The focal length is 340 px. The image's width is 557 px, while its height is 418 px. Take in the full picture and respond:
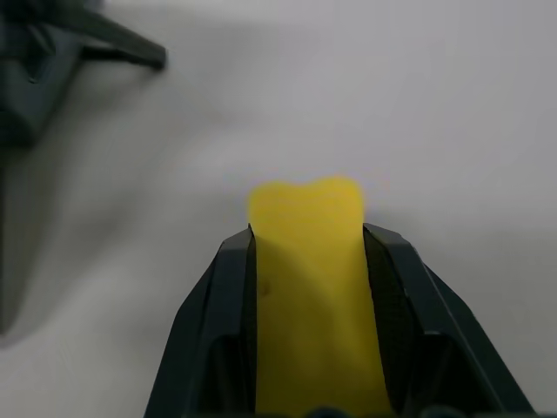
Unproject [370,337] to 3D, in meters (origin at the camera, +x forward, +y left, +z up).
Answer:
(0.079, -0.022, -0.030)

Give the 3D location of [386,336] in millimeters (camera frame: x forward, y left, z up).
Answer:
(73, -24, -27)

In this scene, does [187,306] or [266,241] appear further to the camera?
[266,241]

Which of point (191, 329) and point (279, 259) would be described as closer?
point (191, 329)

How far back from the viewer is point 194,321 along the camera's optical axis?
0.064m

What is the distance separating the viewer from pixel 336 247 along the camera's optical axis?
0.091m

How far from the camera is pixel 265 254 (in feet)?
0.296

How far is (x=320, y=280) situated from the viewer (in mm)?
87

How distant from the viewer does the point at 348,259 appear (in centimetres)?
8.9

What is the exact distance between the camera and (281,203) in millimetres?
96

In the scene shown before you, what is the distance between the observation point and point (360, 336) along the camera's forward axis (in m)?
0.080

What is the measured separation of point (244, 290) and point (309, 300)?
2.4cm

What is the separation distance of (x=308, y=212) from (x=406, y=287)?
3.6 cm

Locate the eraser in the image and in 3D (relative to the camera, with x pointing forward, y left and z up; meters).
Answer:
(310, 279), at (0.087, -0.009, -0.018)

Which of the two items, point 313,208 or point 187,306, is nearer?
point 187,306

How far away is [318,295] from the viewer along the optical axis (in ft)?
0.279

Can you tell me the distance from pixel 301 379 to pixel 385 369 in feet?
0.060

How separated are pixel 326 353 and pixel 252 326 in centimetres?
1.9
